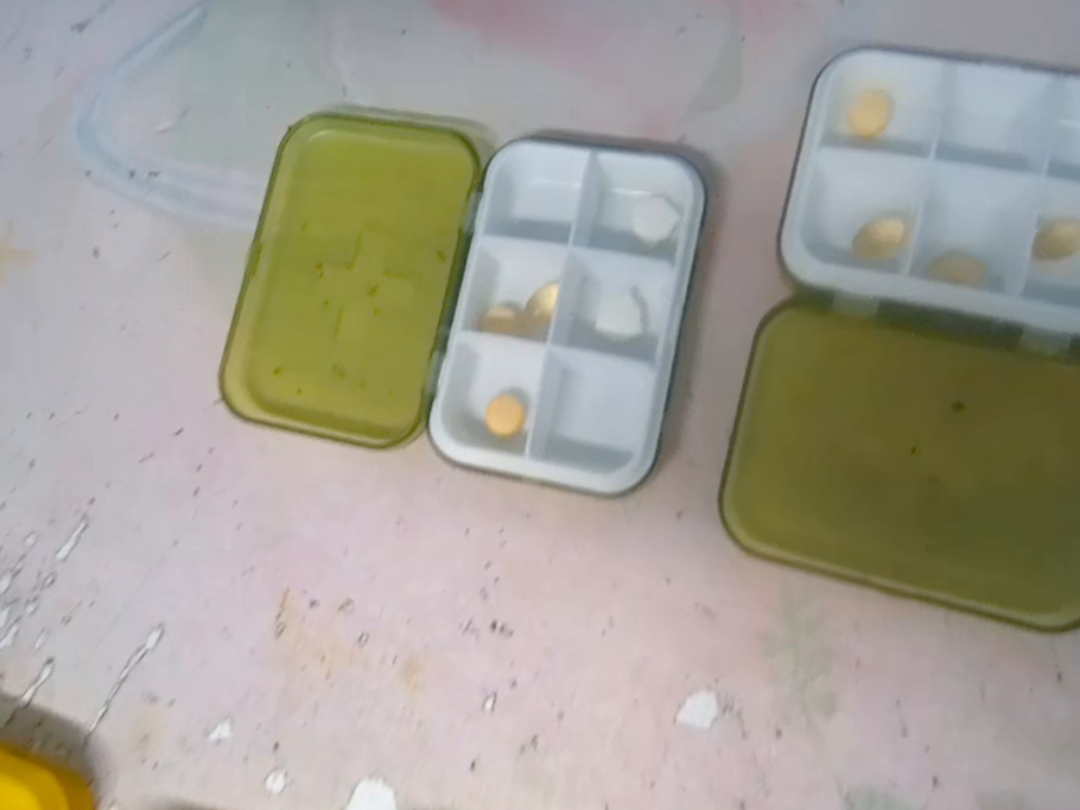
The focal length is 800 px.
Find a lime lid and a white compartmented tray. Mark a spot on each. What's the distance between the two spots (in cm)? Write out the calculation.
Lime lid: pixel (348, 285), depth ≈ 26.6 cm
White compartmented tray: pixel (585, 216), depth ≈ 24.4 cm
Difference in the image plane ≈ 8.0 cm
Depth difference = 26.6 − 24.4 = 2.2 cm
Distance = √(difference in the image plane² + depth difference²) = √(8.0² + 2.2²) = 8.3 cm
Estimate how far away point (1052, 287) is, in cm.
21.7
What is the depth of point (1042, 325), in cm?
21.6
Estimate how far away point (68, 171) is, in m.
0.298
